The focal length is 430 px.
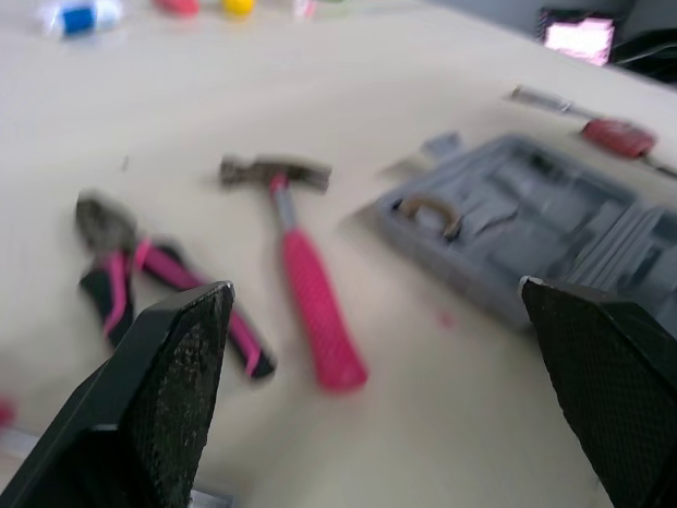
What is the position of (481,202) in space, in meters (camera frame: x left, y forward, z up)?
(-0.101, 0.304, 0.037)

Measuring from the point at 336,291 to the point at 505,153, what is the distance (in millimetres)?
230

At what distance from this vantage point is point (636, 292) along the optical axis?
0.823ft

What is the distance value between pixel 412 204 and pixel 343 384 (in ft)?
0.45

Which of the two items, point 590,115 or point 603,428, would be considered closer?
point 603,428

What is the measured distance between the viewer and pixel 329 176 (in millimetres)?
318

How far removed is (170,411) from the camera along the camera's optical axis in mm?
67

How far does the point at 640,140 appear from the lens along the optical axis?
0.43 metres

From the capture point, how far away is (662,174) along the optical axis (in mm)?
414

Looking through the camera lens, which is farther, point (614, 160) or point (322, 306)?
point (614, 160)

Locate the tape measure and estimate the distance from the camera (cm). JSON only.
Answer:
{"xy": [616, 136], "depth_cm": 43.1}

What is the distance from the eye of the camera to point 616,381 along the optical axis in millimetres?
70

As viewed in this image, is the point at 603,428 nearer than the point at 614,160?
Yes

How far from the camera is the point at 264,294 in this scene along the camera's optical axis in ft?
0.73

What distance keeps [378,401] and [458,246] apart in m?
0.12

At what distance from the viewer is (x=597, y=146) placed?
44.5cm

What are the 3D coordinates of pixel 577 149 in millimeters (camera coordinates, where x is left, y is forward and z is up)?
(-240, 429, 105)

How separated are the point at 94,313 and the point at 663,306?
303mm
